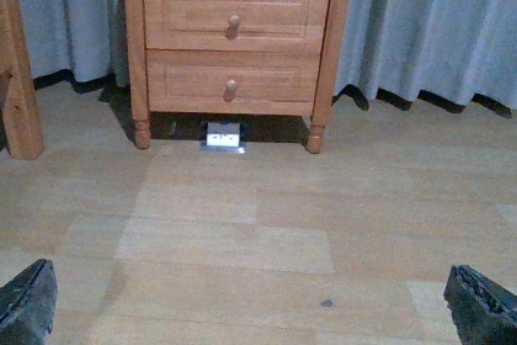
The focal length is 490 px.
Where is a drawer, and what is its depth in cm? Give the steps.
Pixel: (193, 14)
Edge pixels: (146, 12), (325, 18)
Apparent size = √((325 - 146)² + (18 - 12)²) = 179 px
Real size ≈ 37.2 cm
Depth = focal length · real size / apparent size = 490 · 37.2 / 179 = 101.8 cm
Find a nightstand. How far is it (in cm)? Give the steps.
Pixel: (236, 4)
Edge pixels: (128, 30), (341, 33)
Apparent size = √((341 - 128)² + (33 - 30)²) = 213 px
Real size ≈ 44.5 cm
Depth = focal length · real size / apparent size = 490 · 44.5 / 213 = 102.4 cm
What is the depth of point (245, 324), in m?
0.750
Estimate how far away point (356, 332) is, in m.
0.739
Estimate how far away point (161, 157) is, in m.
1.169
